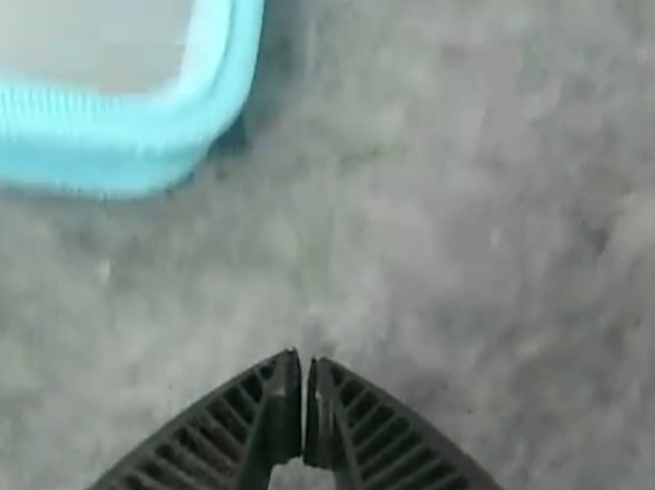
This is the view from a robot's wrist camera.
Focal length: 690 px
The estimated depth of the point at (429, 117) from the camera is 166 mm.
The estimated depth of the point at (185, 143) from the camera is 137 mm.
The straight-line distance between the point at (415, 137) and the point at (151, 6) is 68 mm.
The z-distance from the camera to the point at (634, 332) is 157 mm.
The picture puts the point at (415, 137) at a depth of 164 mm.
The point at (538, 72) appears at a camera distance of 172 mm.
